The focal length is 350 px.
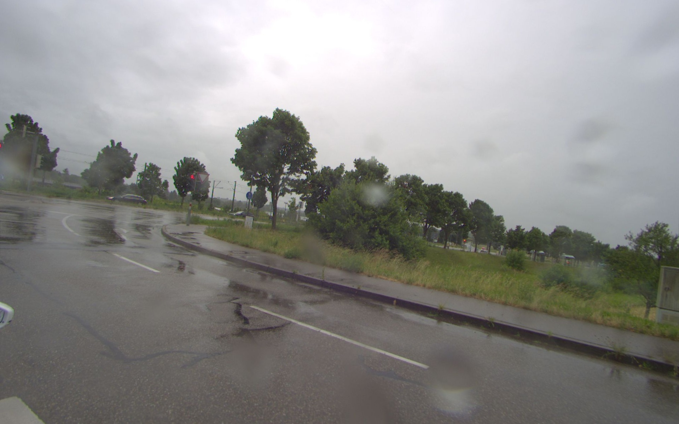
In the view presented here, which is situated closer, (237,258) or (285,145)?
(237,258)

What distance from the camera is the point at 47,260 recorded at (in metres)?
7.07

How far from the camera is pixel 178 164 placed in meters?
61.1

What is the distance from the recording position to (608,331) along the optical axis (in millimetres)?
7217

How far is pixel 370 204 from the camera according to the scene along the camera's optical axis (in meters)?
23.3

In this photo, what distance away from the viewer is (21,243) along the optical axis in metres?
8.37

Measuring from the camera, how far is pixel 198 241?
14.5 meters

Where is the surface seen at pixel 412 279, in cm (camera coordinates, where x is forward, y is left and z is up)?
(1017, -208, -162)

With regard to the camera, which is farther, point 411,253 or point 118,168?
point 118,168

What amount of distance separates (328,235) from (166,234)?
1072 cm

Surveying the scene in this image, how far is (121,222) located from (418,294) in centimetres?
1832

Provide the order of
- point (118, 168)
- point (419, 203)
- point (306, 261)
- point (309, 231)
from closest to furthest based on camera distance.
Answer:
point (306, 261)
point (309, 231)
point (419, 203)
point (118, 168)

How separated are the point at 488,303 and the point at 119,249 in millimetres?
10055

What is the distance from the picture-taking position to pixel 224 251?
39.7 feet

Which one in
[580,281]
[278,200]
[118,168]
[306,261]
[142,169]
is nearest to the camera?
[306,261]

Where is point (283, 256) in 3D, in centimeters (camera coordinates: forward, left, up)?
(1247, 208, -121)

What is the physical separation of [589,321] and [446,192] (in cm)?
5704

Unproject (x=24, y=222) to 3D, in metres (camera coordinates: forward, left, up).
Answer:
(12.91, 11.71, -0.03)

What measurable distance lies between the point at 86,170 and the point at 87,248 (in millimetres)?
69536

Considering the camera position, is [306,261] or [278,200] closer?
[306,261]

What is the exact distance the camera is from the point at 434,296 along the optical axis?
8591 mm

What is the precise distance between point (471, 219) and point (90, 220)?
235 ft

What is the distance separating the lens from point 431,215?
5432 cm
